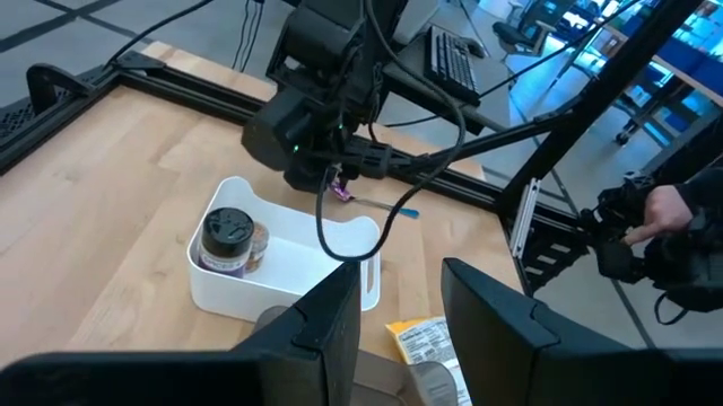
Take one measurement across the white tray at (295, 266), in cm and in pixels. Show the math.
Real span ~ 14.1 cm
Opposite edges: (230, 316), (287, 208)
Span in pixels = sqrt((287 - 230)**2 + (316 - 208)**2) = 122 px
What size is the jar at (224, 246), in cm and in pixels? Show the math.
Real span ~ 6.1 cm
Opposite edges: (220, 272), (231, 208)
Span in pixels = sqrt((231 - 220)**2 + (272 - 208)**2) = 65 px
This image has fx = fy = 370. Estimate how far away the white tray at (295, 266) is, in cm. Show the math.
Distance from the camera = focal length * real span / span in pixels = 370 * 14.1 / 122 = 42.8 cm
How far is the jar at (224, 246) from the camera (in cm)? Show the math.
Distance from the camera = focal length * real span / span in pixels = 370 * 6.1 / 65 = 34.7 cm
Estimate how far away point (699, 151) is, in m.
0.650
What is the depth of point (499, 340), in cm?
6.9
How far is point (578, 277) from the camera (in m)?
2.256
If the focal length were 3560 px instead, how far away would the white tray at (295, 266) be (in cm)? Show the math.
Distance from the camera = focal length * real span / span in pixels = 3560 * 14.1 / 122 = 411.4 cm
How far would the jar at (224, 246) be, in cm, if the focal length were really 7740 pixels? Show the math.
Distance from the camera = focal length * real span / span in pixels = 7740 * 6.1 / 65 = 726.4 cm
